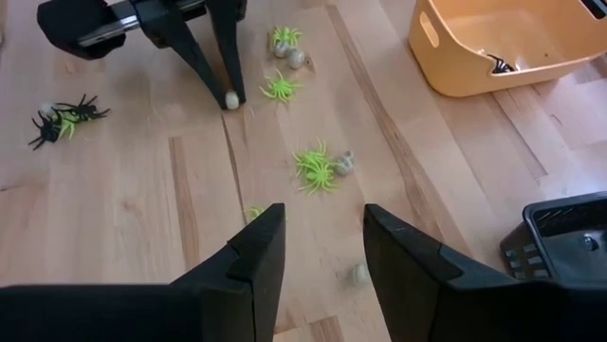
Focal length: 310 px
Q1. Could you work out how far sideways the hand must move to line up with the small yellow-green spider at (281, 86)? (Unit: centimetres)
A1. Left by 2.8 centimetres

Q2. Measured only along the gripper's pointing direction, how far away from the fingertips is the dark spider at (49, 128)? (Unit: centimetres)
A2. 13.5 centimetres

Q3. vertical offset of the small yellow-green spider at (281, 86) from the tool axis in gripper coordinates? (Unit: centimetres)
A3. Up by 2.8 centimetres

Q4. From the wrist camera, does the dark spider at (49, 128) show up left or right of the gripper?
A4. Left

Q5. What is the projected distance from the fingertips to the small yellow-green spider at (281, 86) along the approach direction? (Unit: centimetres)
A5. 17.1 centimetres

